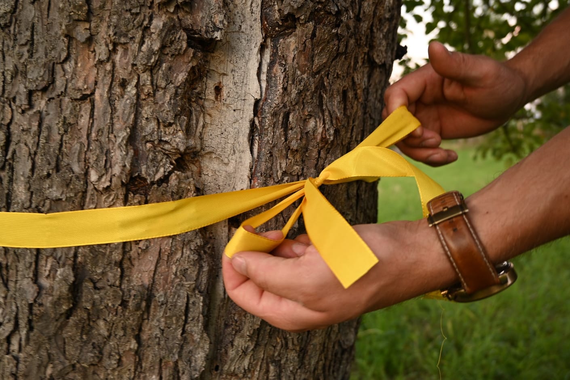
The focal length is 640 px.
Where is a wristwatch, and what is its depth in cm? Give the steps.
Pixel: (466, 252)
Endpoints: (439, 196), (489, 296)
Size in pixels = √((489 − 439)² + (296 − 196)²) = 112 px
Actual size ≈ 7.2 cm
Distance from the camera = focal length × actual size / size in pixels = 640 × 7.2 / 112 = 41.1 cm
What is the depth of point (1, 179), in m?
0.455
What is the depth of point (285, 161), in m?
0.487
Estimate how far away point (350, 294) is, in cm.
40.1
